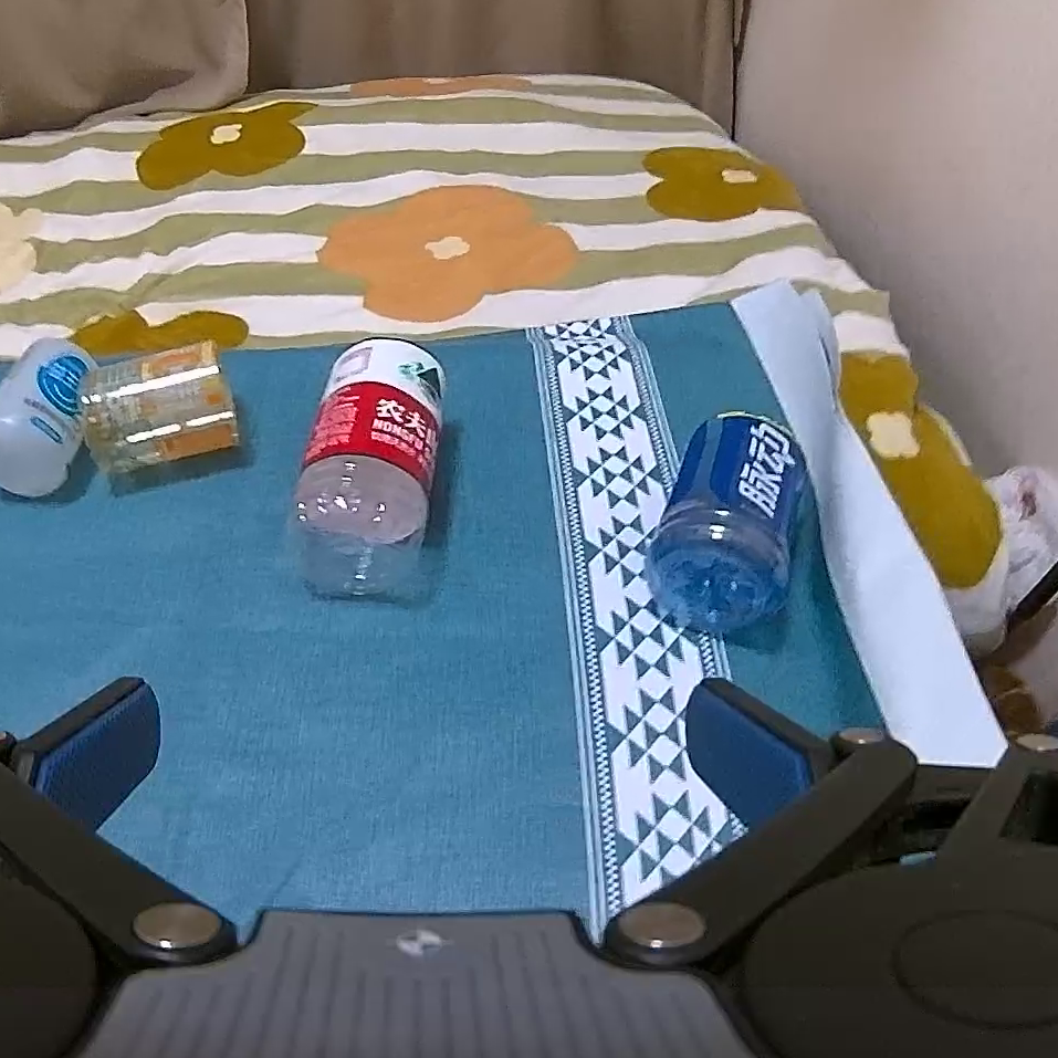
When the wrist drifts left in the image from above the red-label cup @ (372, 475), is it going away from or toward the blue cup @ (731, 509)? Away from.
If you ran np.flipud on the photo, which side would the teal cloth @ (206, 652) appear on, left or right? Left.
If a scanner read the photo column by column starting from the left, which would it reach first: the red-label cup @ (372, 475) or the blue cup @ (731, 509)? The red-label cup.
